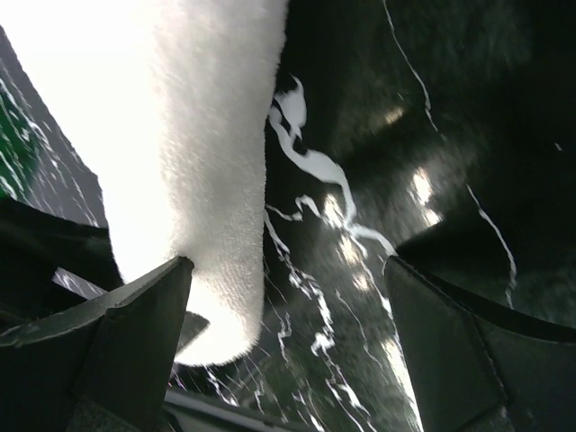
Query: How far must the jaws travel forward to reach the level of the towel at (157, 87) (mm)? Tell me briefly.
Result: Something like 29 millimetres.
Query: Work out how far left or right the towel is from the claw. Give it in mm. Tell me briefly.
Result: Should be 44 millimetres left.
